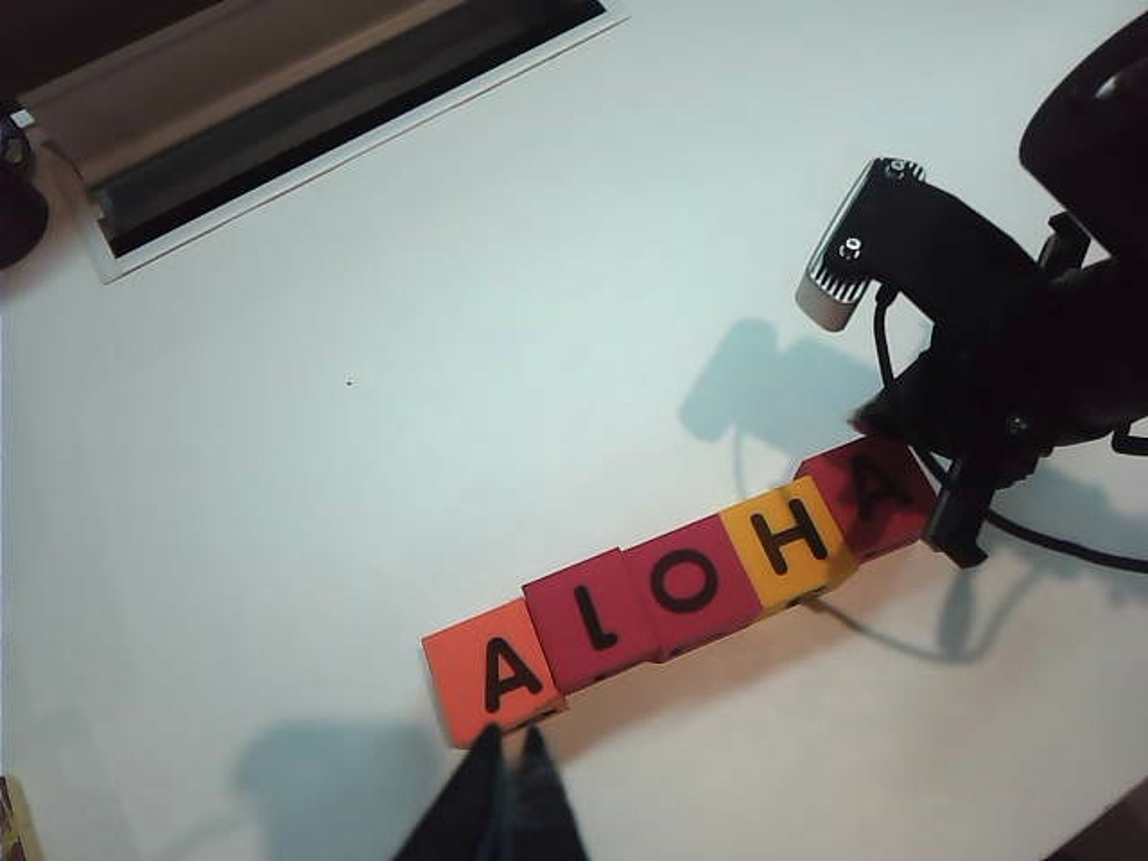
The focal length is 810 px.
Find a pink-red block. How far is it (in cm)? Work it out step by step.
Location: (879, 494)
Edges: (842, 447), (911, 543)
Size in the image = √((911 - 842)² + (543 - 447)²) = 118 px
Physical size ≈ 5.5 cm
Distance = focal length · physical size / size in the image = 810 · 5.5 / 118 = 37.8 cm
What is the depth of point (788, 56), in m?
0.561
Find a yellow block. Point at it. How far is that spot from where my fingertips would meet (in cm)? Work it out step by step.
Where the fingertips would meet: pixel (509, 759), depth ≈ 9.5 cm
Yellow block: pixel (786, 537), depth ≈ 38.4 cm
Ahead = object depth - fingertip depth = 38.4 - 9.5 = 28.9 cm
Right of the fingertips ≈ 10.2 cm
Down from the fingertips ≈ 1.1 cm
Straight-line distance = √(ahead² + right² + down²) = √(28.9² + 10.2² + 1.1²) = 30.7 cm
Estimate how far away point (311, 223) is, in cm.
53.2
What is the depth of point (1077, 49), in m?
0.549
